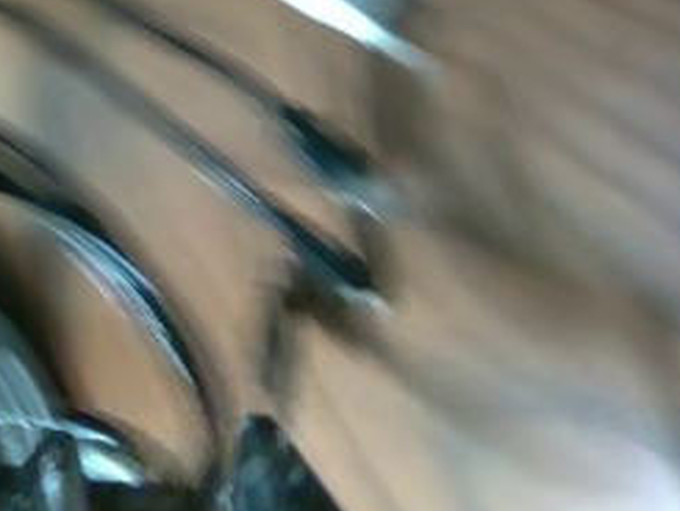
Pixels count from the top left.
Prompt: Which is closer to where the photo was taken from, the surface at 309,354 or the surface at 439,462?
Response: surface at 439,462

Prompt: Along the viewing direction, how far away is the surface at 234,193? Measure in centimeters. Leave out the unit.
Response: 23.9

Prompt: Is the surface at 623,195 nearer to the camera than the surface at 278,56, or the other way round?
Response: surface at 623,195

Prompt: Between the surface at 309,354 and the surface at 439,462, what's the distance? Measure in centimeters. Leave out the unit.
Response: 4.5

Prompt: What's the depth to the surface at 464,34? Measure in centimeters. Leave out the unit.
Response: 16.6

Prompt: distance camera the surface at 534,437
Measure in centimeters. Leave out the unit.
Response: 16.9

